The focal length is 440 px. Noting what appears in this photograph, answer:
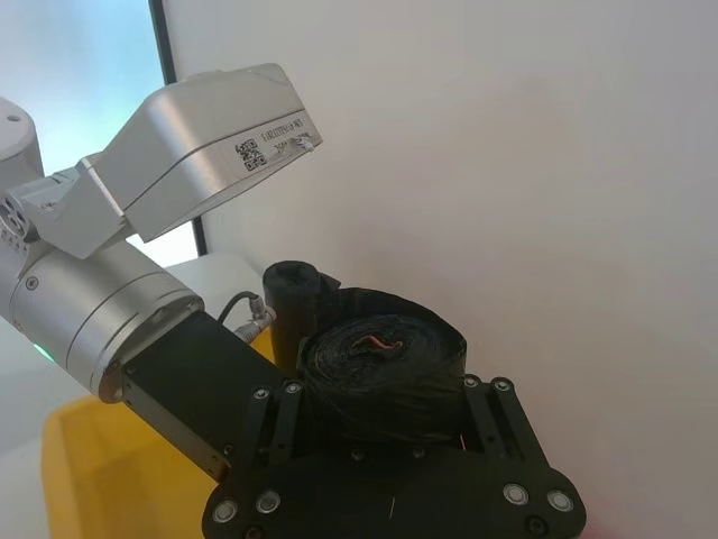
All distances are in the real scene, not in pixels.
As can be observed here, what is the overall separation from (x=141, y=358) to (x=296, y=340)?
15.6 cm

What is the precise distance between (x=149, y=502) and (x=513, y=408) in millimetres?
318

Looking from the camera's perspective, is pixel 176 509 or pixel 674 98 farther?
pixel 176 509

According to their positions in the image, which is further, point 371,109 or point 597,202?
point 371,109

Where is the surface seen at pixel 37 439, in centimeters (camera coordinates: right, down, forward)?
(-29.0, 15.3, 39.1)

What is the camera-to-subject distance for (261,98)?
0.338 feet

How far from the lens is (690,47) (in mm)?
165

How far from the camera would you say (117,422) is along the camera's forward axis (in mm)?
351

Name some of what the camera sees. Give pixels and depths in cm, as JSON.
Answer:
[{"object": "roll", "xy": [383, 364], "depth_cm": 14.1}]

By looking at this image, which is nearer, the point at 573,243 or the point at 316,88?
the point at 573,243

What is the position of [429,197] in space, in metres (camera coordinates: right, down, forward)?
(0.047, -0.050, 0.305)

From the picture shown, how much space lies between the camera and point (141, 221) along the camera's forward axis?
0.357ft

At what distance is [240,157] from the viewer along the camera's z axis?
95 mm

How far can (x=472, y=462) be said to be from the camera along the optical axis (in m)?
0.110

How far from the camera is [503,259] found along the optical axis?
0.268 m

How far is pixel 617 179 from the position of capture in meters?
0.200

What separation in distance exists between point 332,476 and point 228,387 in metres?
0.078

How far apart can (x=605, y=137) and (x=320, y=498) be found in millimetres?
191
